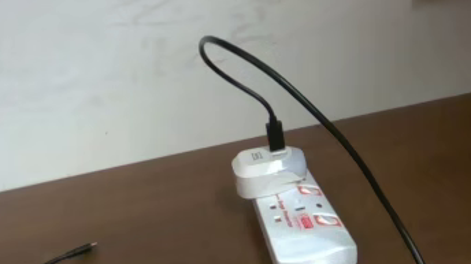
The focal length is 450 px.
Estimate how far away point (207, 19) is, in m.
0.55
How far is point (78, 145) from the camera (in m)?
0.61
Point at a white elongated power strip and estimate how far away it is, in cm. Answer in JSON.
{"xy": [310, 241], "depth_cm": 35.4}
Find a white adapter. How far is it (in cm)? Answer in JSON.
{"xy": [270, 171], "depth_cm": 41.7}
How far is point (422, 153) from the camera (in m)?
0.49
